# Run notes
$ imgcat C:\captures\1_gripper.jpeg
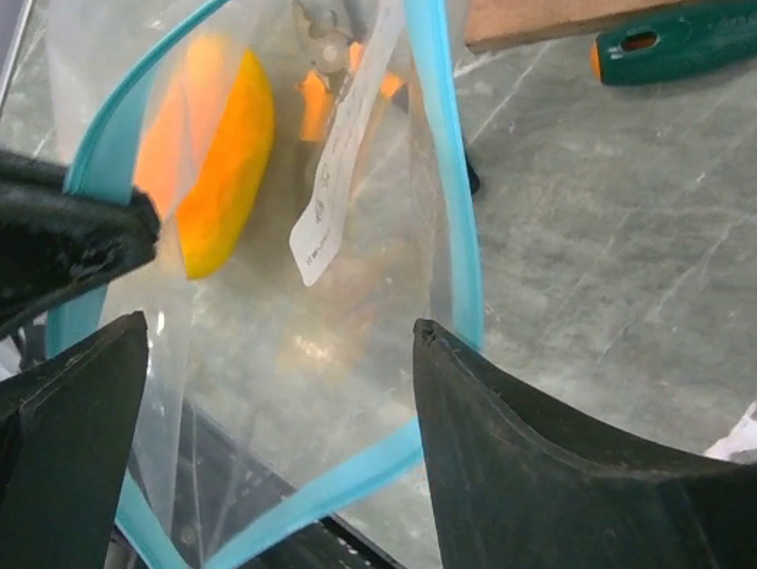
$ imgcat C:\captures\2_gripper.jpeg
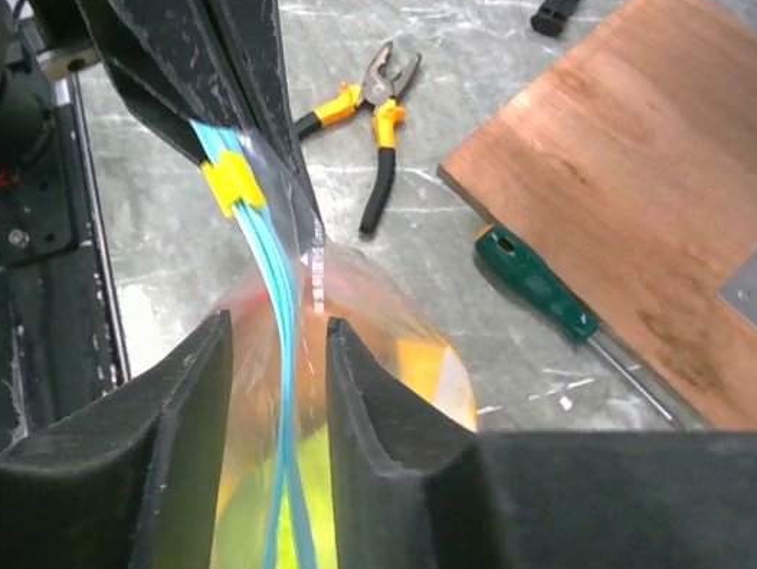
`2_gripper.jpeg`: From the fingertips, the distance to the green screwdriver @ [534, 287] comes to twenty-seven centimetres.
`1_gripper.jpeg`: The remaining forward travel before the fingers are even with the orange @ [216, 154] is fifteen centimetres.
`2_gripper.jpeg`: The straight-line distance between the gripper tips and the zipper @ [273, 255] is two centimetres.
